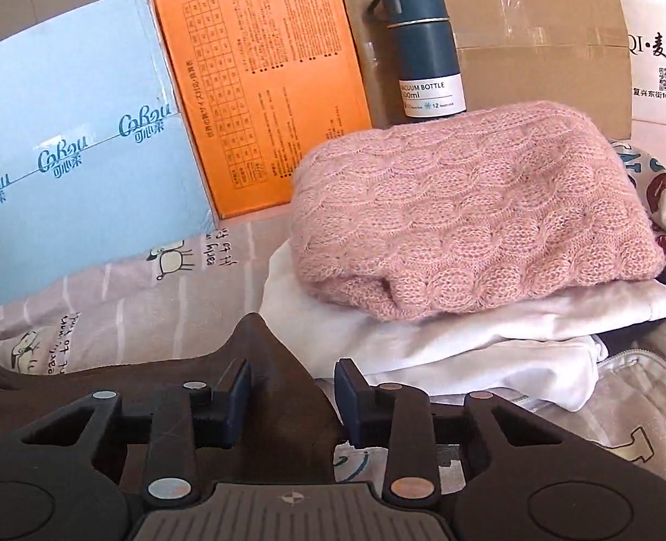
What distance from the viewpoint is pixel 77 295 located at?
1.071 ft

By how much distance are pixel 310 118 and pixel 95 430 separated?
42.8cm

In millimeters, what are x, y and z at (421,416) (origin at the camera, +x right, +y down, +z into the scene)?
(19, 31, 83)

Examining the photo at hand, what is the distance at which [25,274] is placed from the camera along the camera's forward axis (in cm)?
33.8

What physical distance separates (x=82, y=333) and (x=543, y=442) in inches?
11.52

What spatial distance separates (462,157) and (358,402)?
179mm

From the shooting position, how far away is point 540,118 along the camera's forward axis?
8.87 inches

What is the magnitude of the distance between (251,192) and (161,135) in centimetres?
13.5

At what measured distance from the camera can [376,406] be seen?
9.6 cm

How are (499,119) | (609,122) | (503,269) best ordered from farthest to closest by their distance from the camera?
(609,122) → (499,119) → (503,269)

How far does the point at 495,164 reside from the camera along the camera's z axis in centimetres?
22.4

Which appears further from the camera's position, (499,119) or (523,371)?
(499,119)

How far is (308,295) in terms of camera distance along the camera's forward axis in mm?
238

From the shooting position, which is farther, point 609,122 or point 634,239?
point 609,122

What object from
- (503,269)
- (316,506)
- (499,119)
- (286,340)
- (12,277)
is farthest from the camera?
(12,277)

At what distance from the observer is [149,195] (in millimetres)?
381

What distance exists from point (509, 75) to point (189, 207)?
41.5 cm

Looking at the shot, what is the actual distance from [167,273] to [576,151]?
34.2 cm

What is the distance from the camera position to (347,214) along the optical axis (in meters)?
0.22

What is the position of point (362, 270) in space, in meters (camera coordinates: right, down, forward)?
(0.014, 0.000, 0.194)

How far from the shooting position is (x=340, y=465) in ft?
0.51

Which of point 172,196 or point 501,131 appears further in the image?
point 172,196

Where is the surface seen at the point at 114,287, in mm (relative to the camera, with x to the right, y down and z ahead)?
(-197, 16, 337)
